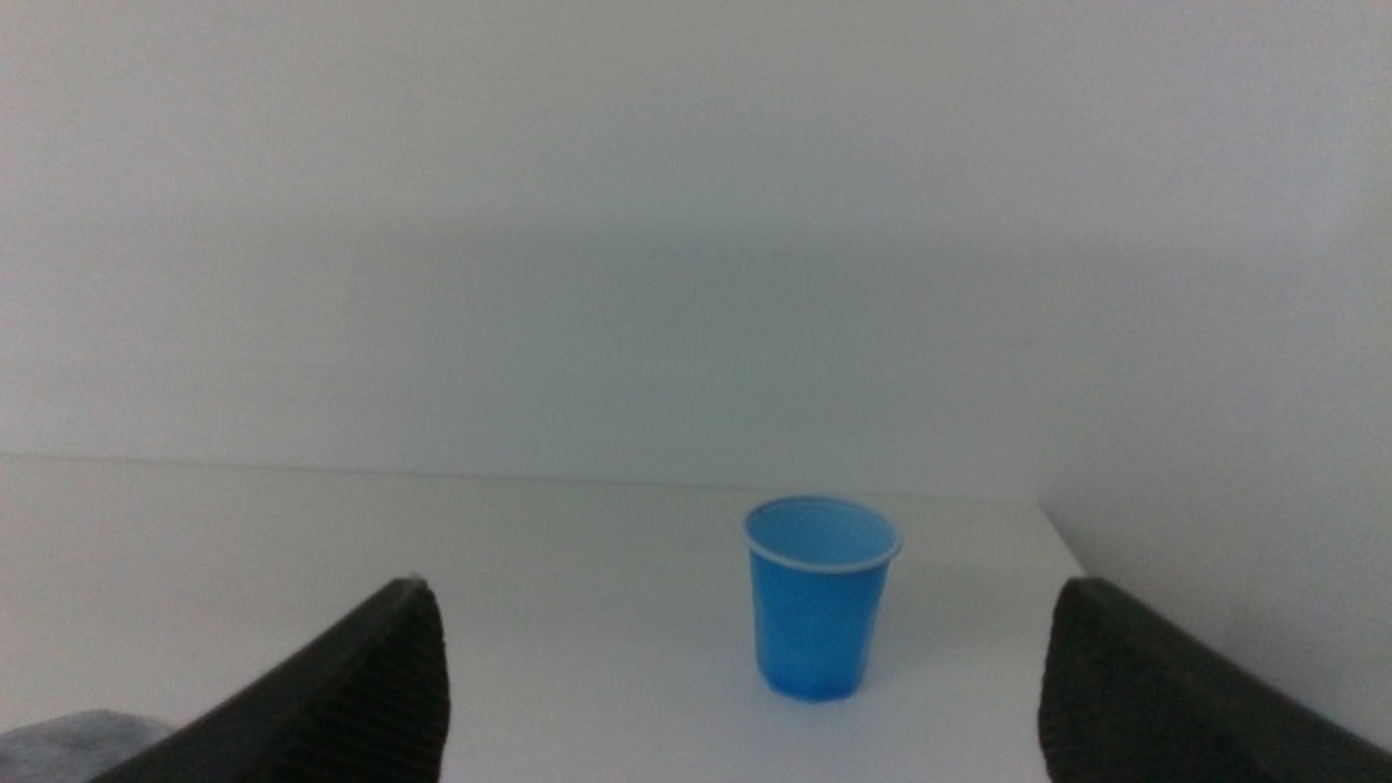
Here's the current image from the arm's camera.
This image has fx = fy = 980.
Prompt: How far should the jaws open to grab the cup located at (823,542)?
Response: I'd put it at 57 mm.

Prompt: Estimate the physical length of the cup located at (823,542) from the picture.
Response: around 92 mm

